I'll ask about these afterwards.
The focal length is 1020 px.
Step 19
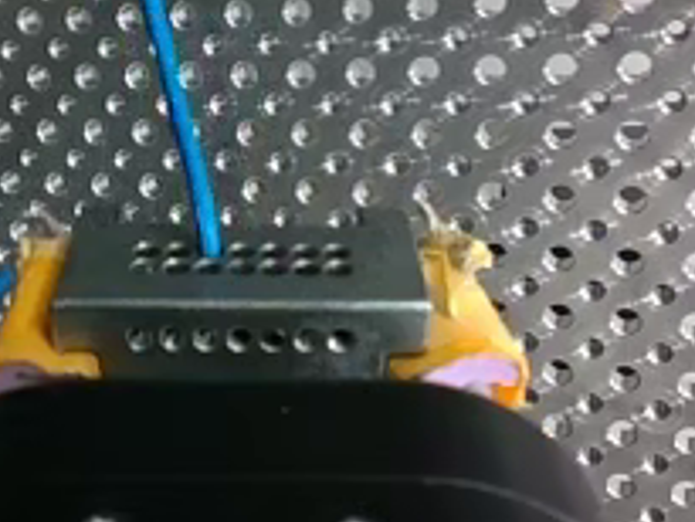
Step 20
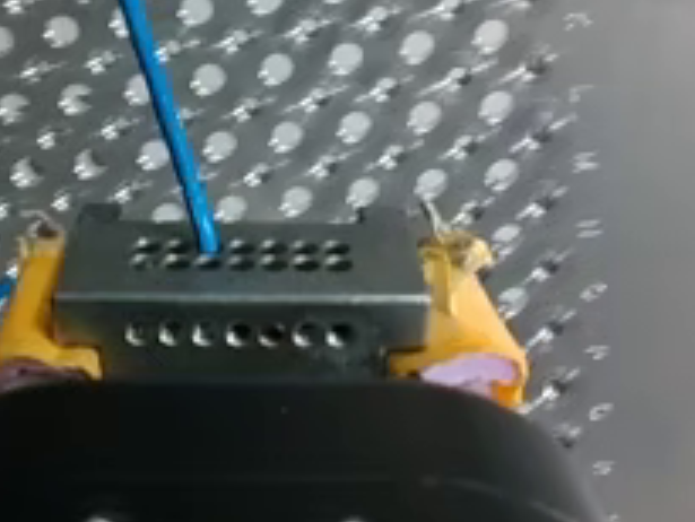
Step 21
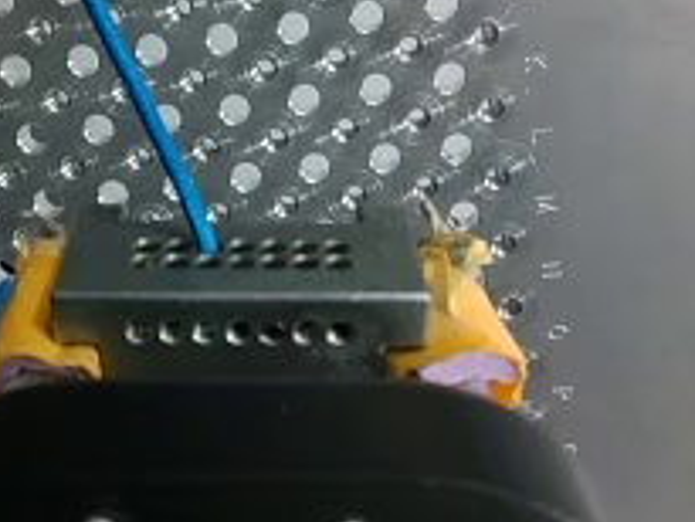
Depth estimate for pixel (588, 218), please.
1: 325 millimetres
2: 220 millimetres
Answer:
1
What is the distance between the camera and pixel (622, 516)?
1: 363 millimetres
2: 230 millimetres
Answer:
1
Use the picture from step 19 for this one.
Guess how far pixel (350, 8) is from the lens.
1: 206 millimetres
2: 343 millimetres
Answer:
2
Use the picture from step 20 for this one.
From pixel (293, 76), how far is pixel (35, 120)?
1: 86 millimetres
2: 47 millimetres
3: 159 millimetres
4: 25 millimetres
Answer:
1
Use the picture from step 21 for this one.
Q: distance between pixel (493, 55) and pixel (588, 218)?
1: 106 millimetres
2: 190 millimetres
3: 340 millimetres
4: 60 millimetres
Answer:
4
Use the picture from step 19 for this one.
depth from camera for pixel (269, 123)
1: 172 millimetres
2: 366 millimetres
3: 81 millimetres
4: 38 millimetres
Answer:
2
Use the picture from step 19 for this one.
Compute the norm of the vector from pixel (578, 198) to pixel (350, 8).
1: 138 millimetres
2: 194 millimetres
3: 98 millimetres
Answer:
3
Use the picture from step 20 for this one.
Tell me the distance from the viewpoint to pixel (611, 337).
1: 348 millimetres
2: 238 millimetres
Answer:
1
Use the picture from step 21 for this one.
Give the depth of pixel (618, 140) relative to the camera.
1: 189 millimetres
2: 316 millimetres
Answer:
2
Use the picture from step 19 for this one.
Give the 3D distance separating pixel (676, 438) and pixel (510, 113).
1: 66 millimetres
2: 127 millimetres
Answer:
2
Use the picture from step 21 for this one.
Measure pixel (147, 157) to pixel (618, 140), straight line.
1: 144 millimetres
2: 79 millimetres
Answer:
1
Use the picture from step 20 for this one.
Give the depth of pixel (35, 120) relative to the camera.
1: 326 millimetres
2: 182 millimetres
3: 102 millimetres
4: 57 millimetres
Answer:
1
